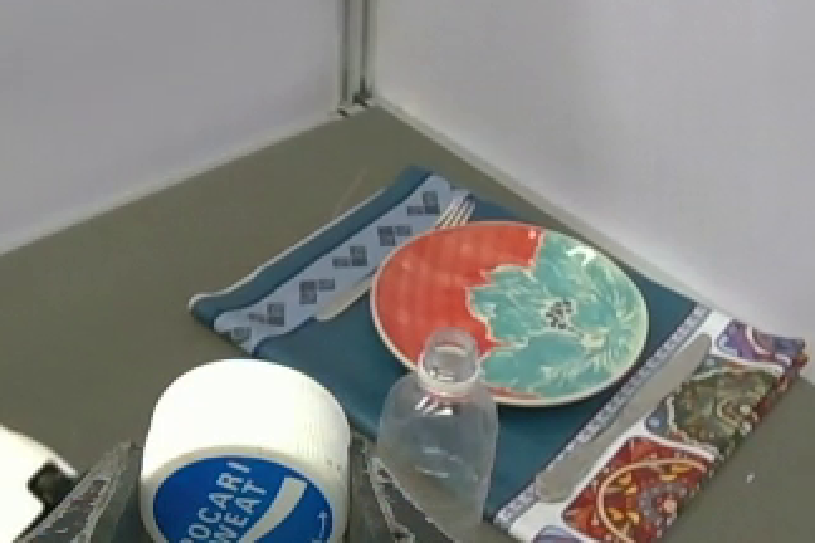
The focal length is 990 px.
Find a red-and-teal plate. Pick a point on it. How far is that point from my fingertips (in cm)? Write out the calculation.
Where the fingertips would meet: pixel (249, 469), depth ≈ 14.9 cm
Red-and-teal plate: pixel (557, 315), depth ≈ 80.0 cm
Ahead = object depth - fingertip depth = 80.0 - 14.9 = 65.1 cm
Right of the fingertips ≈ 23.4 cm
Down from the fingertips ≈ -3.6 cm
Distance = √(ahead² + right² + down²) = √(65.1² + 23.4² + (-3.6)²) = 69.3 cm
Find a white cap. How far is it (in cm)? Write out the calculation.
Position in the image: (242, 466)
Edges: (142, 470), (345, 470)
Size in pixels = 345 - 142 = 203 px
True size ≈ 2.7 cm
Distance = focal length × true size / size in pixels = 990 × 2.7 / 203 = 13.2 cm
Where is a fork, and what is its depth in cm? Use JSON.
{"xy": [461, 207], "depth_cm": 91.9}
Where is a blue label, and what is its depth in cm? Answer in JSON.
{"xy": [242, 516], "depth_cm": 13.3}
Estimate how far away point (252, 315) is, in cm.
81.7
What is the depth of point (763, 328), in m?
0.808
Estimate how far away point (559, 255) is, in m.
0.845
